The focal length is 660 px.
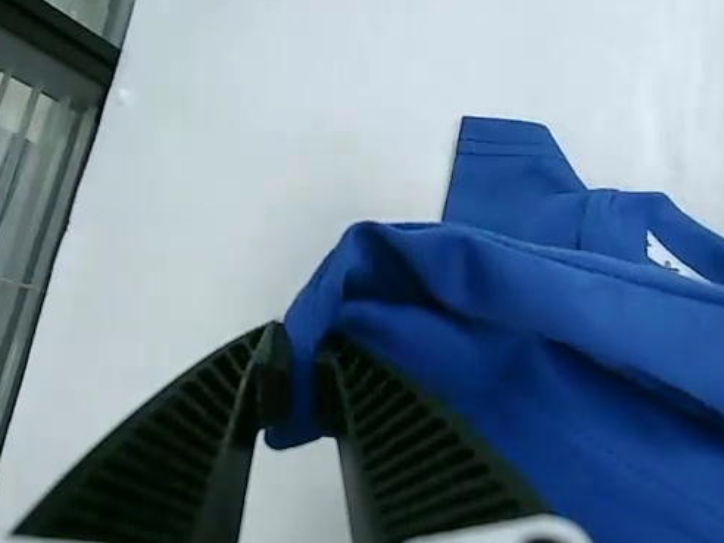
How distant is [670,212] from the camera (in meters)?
0.239

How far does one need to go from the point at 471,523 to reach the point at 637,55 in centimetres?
24.6

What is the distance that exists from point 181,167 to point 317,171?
0.112 m

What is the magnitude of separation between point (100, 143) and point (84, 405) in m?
0.192

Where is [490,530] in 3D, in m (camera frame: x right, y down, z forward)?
(0.015, 0.030, 0.079)

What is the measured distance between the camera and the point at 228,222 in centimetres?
37.7

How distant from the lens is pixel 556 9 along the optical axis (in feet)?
0.984

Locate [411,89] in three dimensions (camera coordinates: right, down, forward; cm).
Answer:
(2.5, -9.2, 33.2)

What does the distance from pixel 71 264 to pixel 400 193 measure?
25.7 cm

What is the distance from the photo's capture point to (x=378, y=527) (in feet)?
0.275

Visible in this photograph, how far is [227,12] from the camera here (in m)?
0.437

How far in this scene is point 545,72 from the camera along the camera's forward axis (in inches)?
11.58

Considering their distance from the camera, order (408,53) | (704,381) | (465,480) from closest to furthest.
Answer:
(465,480) < (704,381) < (408,53)

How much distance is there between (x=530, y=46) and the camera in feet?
0.991

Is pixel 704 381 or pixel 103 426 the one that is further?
pixel 103 426

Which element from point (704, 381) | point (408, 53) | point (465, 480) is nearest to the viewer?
point (465, 480)

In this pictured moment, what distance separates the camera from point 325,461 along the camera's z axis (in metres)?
0.298

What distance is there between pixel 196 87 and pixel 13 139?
0.278 m

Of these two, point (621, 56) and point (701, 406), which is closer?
point (701, 406)

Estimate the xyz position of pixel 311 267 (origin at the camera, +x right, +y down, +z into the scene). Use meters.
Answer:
(-0.026, -0.002, 0.335)

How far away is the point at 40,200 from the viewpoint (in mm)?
625

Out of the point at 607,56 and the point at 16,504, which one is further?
the point at 16,504

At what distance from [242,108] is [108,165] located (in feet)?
0.412
